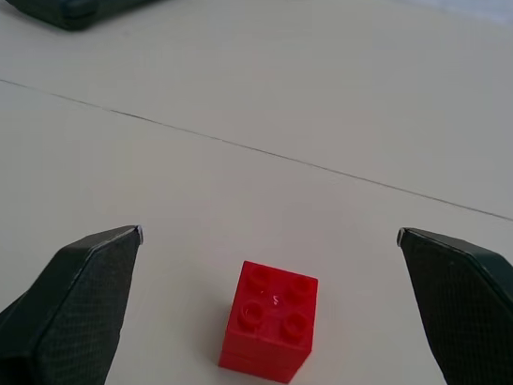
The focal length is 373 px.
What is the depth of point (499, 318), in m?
0.062
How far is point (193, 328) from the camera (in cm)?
15.5
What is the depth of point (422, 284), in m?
0.089
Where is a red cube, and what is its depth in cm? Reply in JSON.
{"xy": [270, 320], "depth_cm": 13.1}
